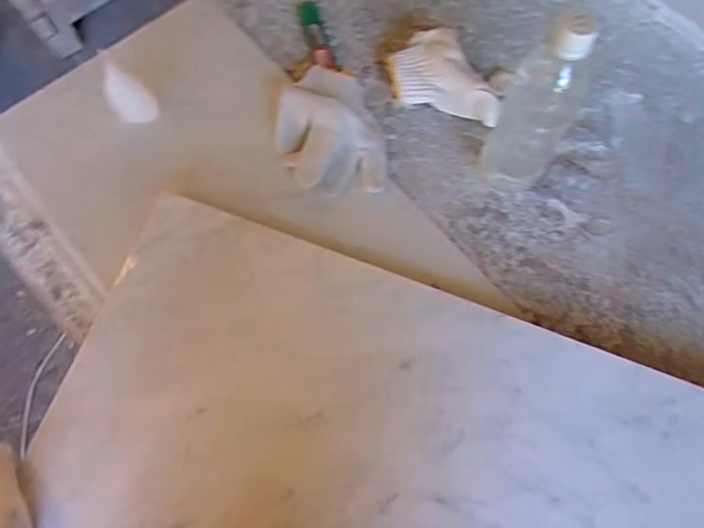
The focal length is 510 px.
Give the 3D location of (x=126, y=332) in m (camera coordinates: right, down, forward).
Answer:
(-0.215, 0.065, 0.486)

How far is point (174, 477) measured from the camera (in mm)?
452

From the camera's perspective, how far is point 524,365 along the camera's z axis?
459mm

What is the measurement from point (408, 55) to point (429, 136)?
0.308ft

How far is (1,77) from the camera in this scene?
59.26 inches

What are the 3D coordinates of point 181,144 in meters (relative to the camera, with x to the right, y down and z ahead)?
(-0.188, -0.131, 0.563)

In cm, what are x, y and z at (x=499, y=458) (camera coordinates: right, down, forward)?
(12.7, 16.7, 44.0)

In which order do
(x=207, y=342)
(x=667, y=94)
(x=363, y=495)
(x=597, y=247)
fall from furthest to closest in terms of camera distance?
(x=667, y=94) > (x=597, y=247) > (x=207, y=342) > (x=363, y=495)

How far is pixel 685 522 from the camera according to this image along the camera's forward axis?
1.382 ft

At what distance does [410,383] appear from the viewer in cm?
46.5

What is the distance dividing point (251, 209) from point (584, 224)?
0.36m

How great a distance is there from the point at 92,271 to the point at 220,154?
7.06 inches

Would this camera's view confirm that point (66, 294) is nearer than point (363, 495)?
No

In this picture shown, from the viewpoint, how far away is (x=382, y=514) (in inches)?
16.99

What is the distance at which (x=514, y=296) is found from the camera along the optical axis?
1.717ft

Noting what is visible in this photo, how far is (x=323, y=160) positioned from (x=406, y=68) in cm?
14.9

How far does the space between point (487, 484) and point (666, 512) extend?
14.7cm

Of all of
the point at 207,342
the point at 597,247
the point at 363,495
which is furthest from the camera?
the point at 597,247

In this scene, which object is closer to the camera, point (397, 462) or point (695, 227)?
point (397, 462)

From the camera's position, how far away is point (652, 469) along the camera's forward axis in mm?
432

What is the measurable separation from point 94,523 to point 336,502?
21.0cm

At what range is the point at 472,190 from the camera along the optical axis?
0.56 meters

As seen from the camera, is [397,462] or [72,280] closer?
[397,462]
